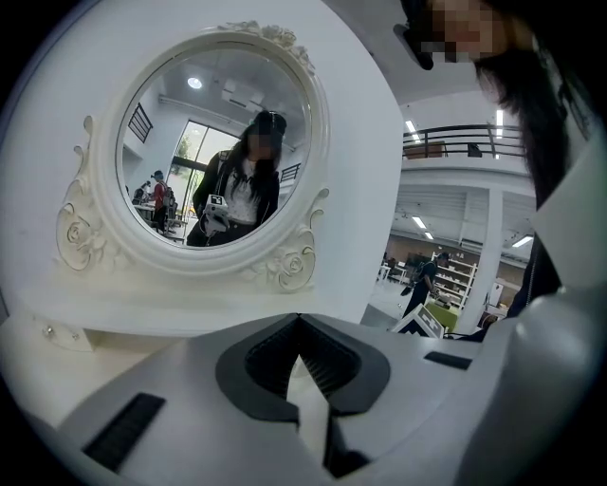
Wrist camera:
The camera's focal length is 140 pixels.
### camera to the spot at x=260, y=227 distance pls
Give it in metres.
0.327 m from the camera.

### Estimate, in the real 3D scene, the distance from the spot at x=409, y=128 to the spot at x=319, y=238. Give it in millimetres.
Best guess: 5680 mm.

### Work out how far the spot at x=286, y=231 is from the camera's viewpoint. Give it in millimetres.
Close to 345 mm.

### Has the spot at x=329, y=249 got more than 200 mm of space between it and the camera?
Yes

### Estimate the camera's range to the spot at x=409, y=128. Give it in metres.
The depth is 3.176 m.

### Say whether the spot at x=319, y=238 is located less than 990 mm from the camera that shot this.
Yes

